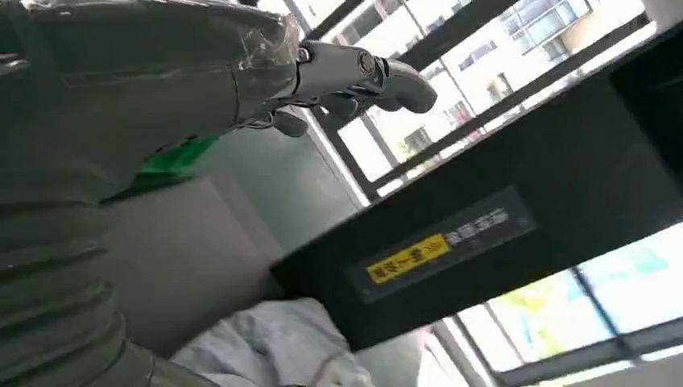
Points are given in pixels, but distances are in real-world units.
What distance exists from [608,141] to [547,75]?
2015mm

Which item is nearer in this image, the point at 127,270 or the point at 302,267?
the point at 127,270

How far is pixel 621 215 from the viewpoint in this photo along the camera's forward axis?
0.292 m

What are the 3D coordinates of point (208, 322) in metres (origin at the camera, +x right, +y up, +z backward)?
(-0.134, -0.122, -0.327)

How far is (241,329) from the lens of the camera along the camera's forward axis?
324 mm

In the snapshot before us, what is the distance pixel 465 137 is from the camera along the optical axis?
221.4 cm

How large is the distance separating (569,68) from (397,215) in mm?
2096

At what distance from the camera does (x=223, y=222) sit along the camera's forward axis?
416mm

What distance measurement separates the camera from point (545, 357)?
233.3 centimetres

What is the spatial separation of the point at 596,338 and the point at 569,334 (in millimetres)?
145

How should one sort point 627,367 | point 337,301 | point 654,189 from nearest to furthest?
point 654,189
point 337,301
point 627,367

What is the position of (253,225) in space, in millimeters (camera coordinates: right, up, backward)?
(-126, -41, -459)

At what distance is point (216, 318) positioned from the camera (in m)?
0.336

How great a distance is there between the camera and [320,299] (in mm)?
416

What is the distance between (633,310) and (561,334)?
0.442 metres

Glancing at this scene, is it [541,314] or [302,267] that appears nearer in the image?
[302,267]

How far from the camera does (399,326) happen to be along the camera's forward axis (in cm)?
38.8

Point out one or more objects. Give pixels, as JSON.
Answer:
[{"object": "parcel", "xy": [274, 350]}]
